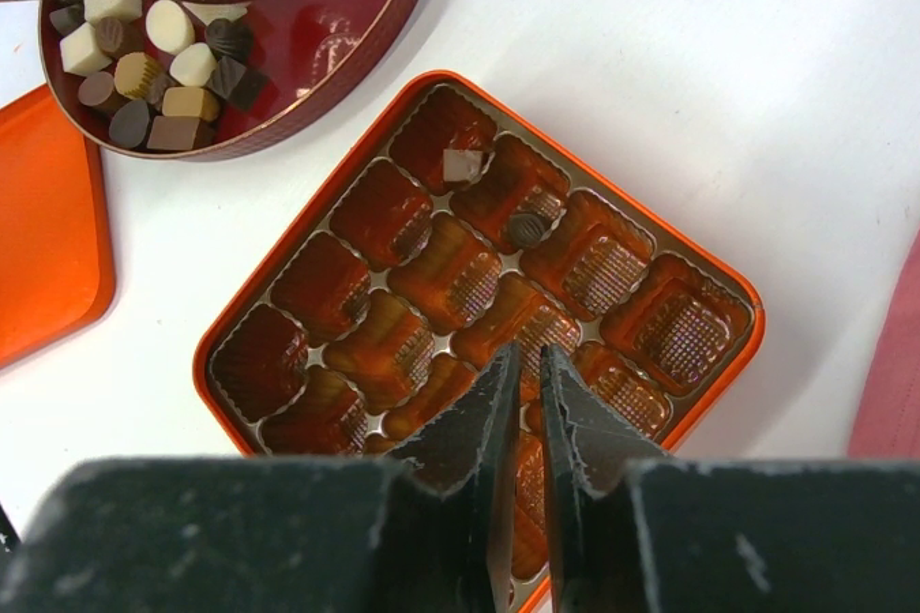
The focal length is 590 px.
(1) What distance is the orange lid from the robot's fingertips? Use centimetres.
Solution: around 39.8 cm
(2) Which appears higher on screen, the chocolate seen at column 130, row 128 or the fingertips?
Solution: the chocolate seen at column 130, row 128
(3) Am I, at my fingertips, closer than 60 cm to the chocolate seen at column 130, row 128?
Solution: yep
